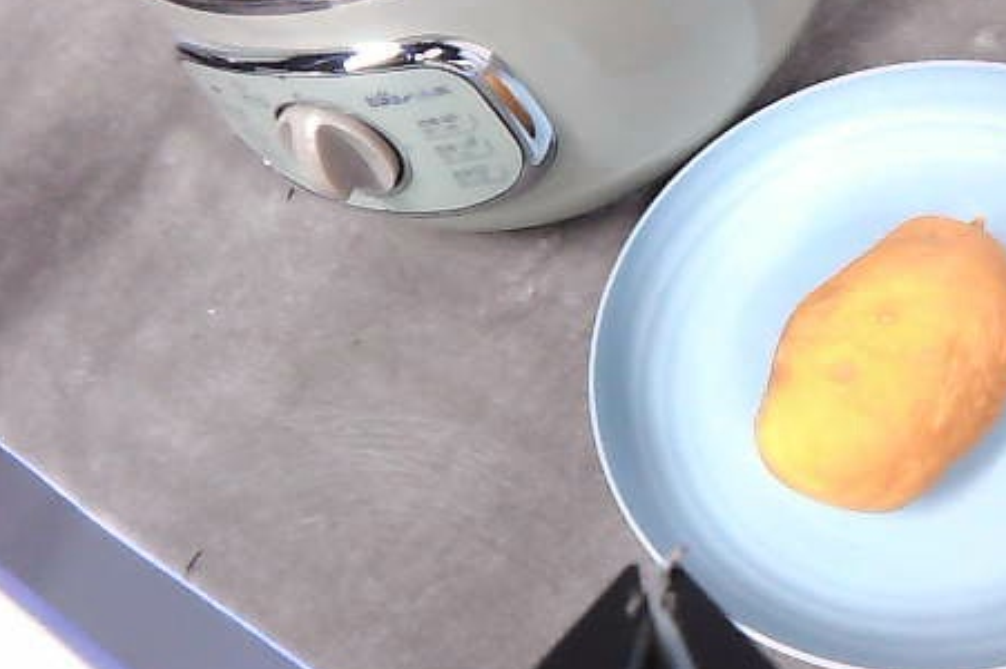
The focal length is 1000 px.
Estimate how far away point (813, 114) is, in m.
0.349
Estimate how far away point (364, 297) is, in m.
0.403
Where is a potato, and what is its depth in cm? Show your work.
Location: (895, 366)
Endpoints: (820, 286), (971, 445)
Span in the image = √((971 - 820)² + (445 - 286)²) = 219 px
Actual span ≈ 6.0 cm
Depth = focal length · actual span / span in the image = 1000 · 6.0 / 219 = 27.4 cm
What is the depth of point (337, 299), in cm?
40.6
